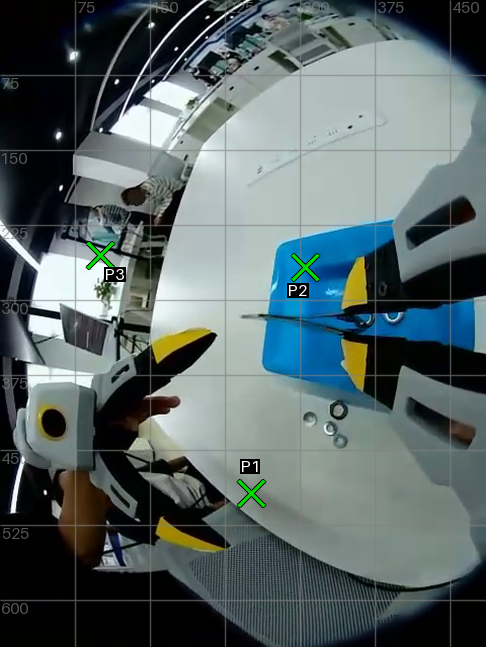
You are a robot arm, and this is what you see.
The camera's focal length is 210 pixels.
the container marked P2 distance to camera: 0.216 m
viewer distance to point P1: 0.234 m
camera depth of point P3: 3.280 m
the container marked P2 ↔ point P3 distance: 4.395 m
